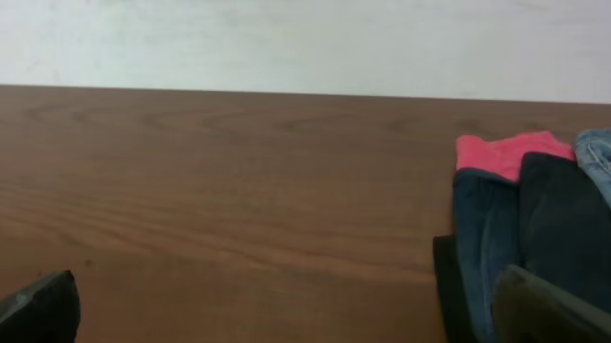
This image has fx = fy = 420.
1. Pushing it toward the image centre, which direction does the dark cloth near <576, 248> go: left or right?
left
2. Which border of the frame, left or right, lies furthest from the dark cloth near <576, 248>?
left
